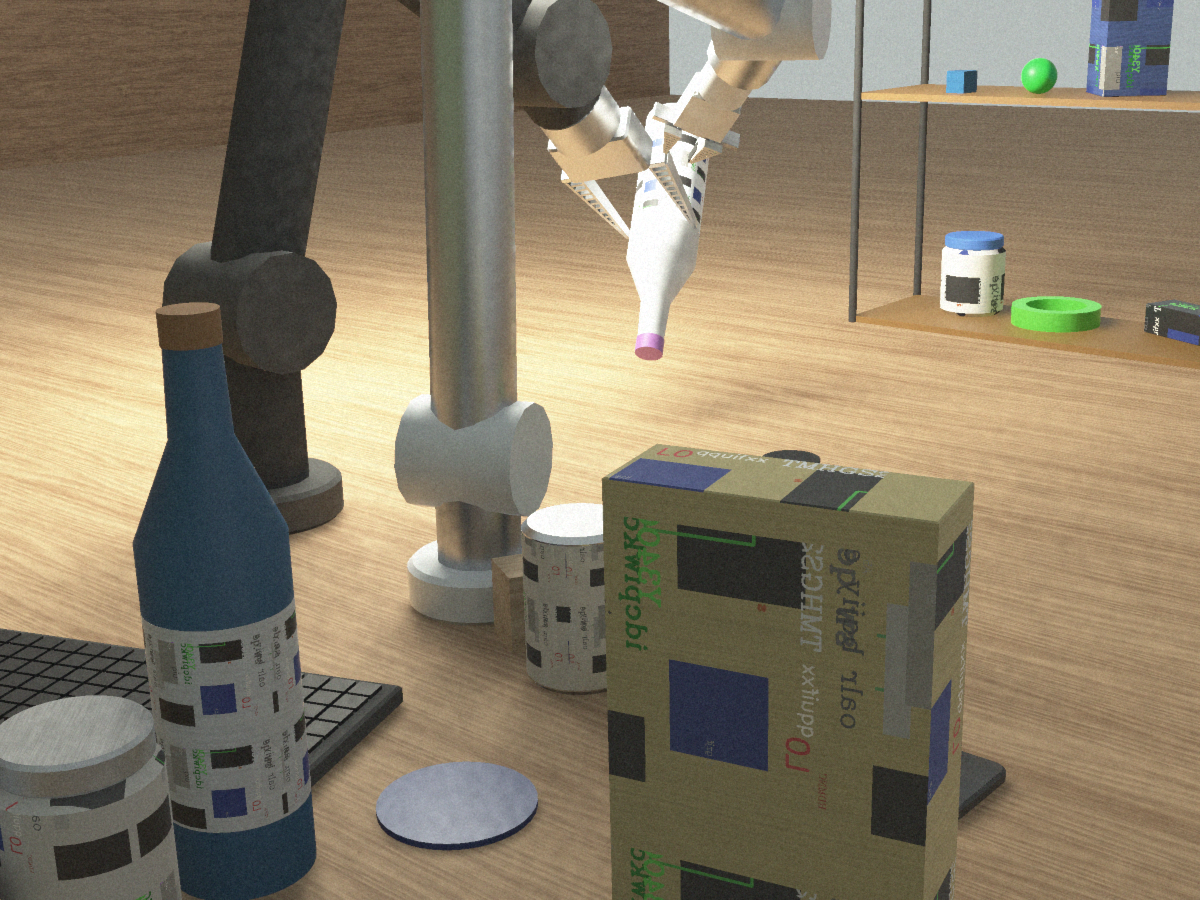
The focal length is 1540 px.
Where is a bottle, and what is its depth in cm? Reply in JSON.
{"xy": [663, 240], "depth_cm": 165.0}
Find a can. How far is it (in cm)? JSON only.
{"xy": [565, 598], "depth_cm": 98.6}
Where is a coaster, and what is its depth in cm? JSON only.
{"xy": [456, 805], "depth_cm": 87.0}
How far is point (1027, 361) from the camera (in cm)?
184.2
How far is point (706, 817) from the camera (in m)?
0.732
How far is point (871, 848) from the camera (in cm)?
69.5
